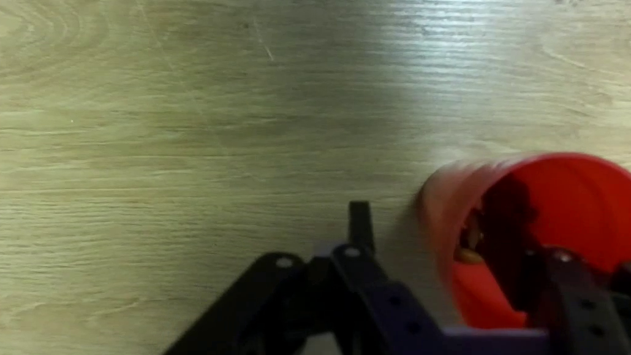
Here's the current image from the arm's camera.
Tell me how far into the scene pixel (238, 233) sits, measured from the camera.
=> Depth: 25.8 centimeters.
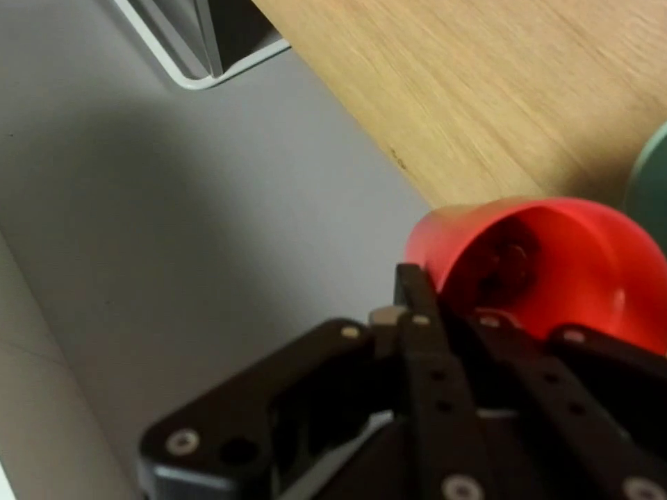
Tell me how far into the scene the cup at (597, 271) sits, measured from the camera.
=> Depth: 18.9 centimeters.
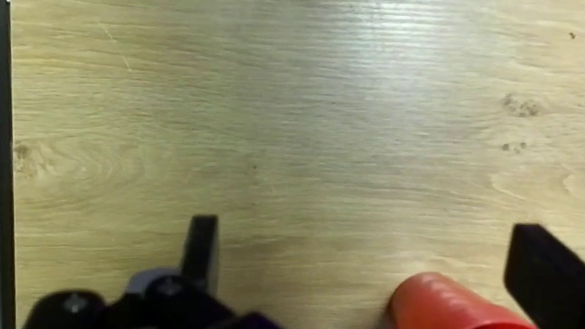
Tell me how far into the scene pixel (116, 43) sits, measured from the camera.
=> Depth: 34.8 centimeters.
